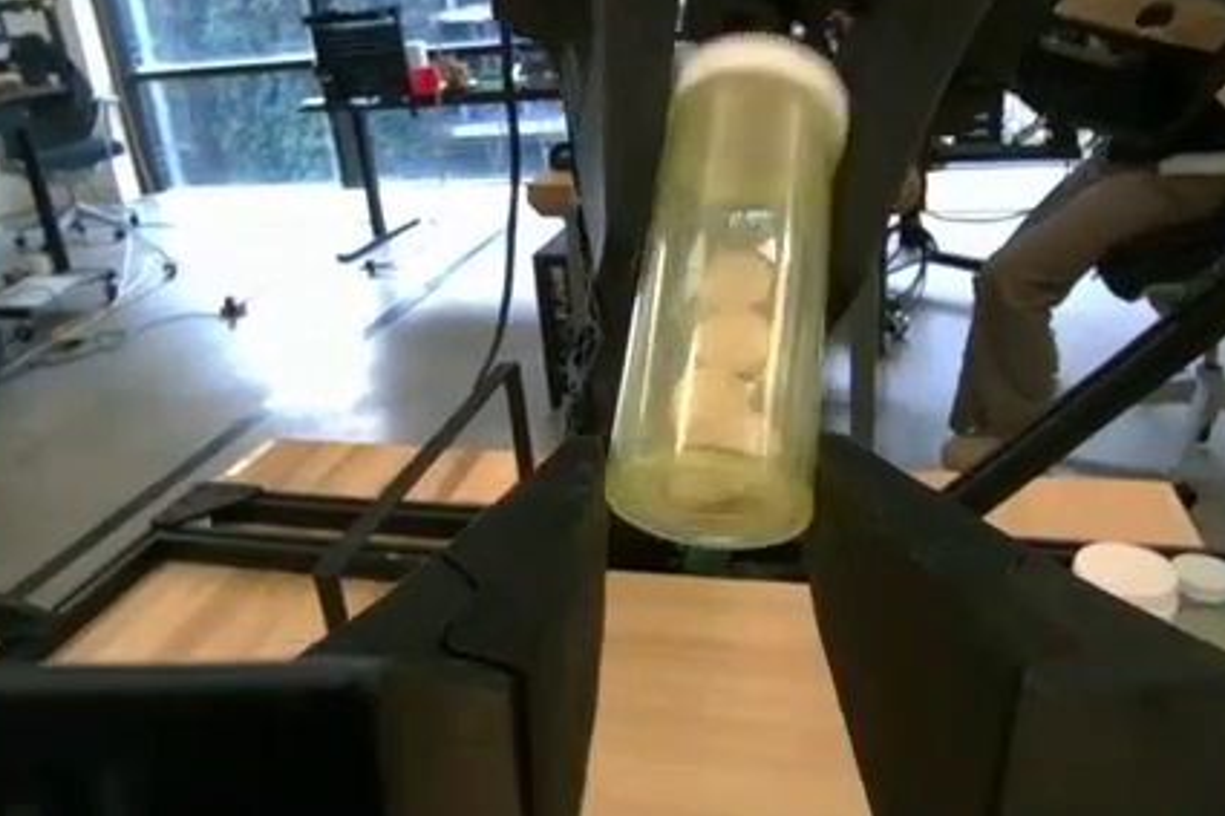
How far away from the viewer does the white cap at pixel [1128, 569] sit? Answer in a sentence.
The white cap at pixel [1128, 569] appears at a camera distance of 38.7 cm.
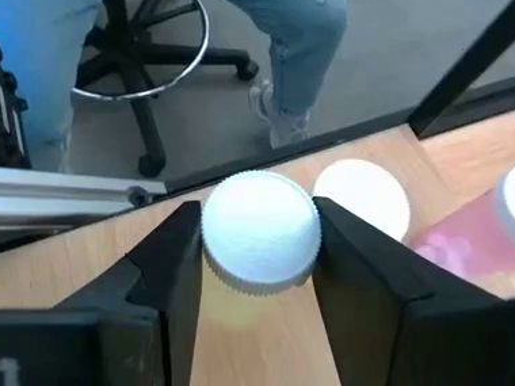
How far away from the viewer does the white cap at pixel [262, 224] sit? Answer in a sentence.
The white cap at pixel [262, 224] appears at a camera distance of 9.4 cm.
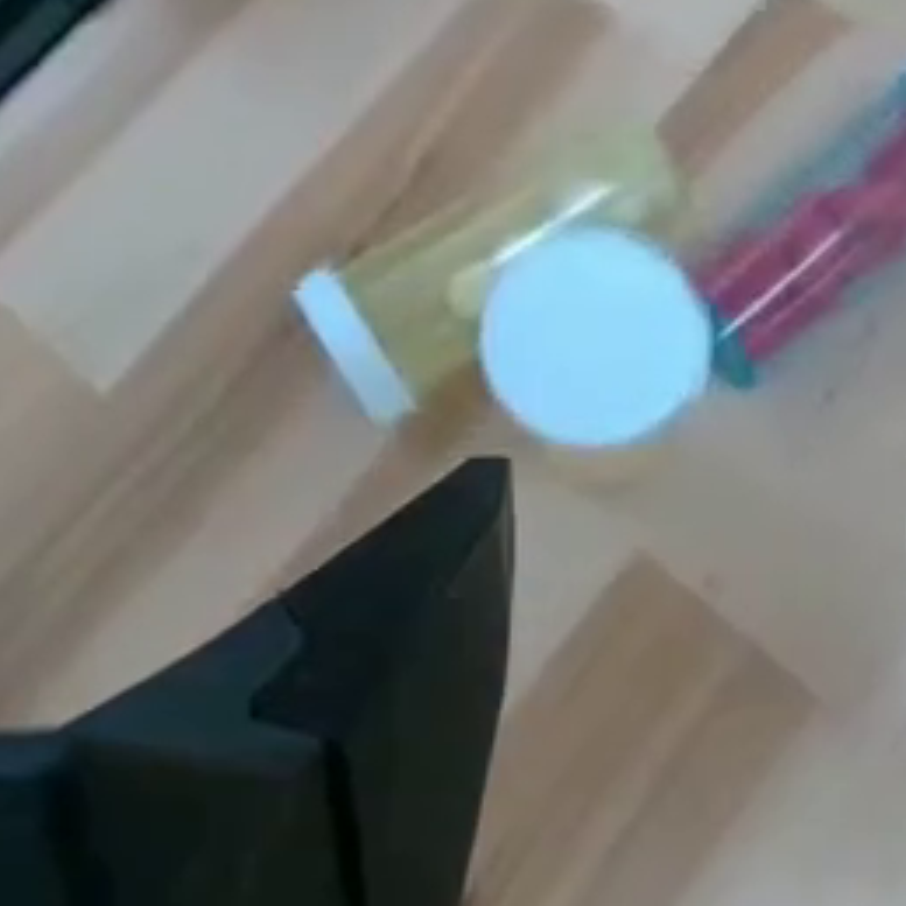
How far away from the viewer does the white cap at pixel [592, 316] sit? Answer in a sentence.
The white cap at pixel [592, 316] appears at a camera distance of 13.3 cm.
